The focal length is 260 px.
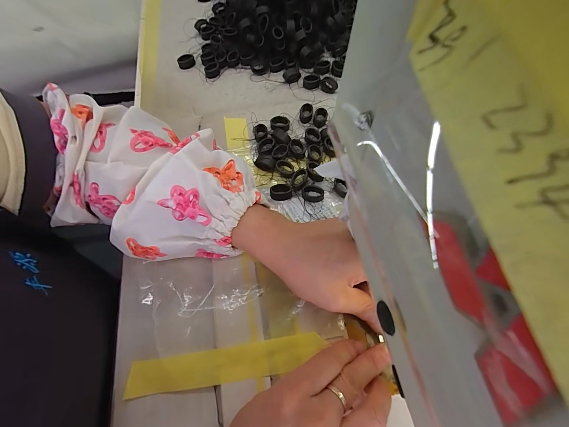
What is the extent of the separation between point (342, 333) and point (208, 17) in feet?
1.416

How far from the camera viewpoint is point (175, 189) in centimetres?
18.3

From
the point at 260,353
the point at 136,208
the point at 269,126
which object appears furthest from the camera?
the point at 269,126

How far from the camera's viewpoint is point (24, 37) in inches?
20.95

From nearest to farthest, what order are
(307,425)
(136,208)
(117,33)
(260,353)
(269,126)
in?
(307,425) < (136,208) < (260,353) < (269,126) < (117,33)

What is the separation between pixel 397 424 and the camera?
185 millimetres

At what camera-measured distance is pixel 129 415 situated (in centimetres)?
19.1

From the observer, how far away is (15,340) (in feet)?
0.458

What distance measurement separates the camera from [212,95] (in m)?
0.315

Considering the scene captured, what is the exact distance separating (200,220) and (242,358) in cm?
11.0

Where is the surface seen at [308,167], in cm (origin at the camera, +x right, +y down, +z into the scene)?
(2.4, -4.7, 26.3)

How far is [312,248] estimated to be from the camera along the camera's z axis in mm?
181

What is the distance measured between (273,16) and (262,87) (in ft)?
0.299

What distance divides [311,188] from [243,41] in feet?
0.736

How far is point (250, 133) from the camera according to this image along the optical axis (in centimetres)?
28.6

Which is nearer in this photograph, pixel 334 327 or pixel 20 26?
pixel 334 327

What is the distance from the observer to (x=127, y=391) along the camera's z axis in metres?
0.195

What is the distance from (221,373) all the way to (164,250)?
10.2 cm

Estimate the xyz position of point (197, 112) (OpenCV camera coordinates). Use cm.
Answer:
(-10.4, -12.1, 31.2)

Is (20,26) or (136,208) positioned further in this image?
(20,26)

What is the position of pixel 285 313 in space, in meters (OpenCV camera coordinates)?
(0.001, 0.081, 0.212)

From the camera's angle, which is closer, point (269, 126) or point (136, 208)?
point (136, 208)

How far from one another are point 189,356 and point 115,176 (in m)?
0.144
